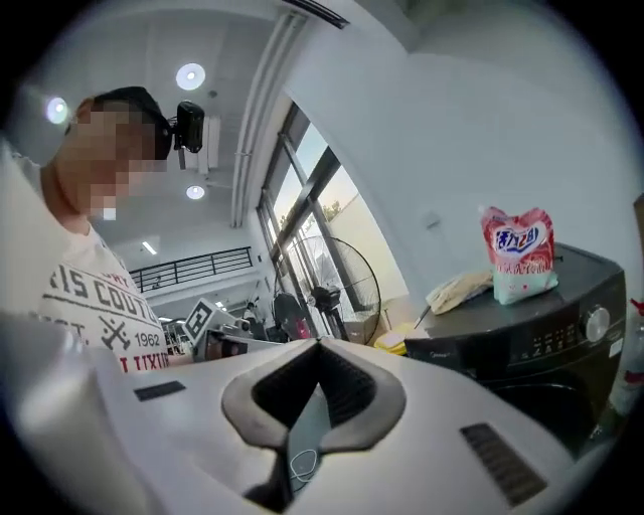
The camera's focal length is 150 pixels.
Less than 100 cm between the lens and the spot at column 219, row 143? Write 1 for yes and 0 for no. 0
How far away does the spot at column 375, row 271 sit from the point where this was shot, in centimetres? The camera is 168.7 cm from the spot at column 375, row 271.
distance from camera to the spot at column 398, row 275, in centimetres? The spot at column 398, row 275 sits about 144.9 cm away.
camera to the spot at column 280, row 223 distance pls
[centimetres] The depth is 342.2 cm.
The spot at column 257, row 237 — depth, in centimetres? It's 416.8 cm away.
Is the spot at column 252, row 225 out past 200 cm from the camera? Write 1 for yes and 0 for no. 1
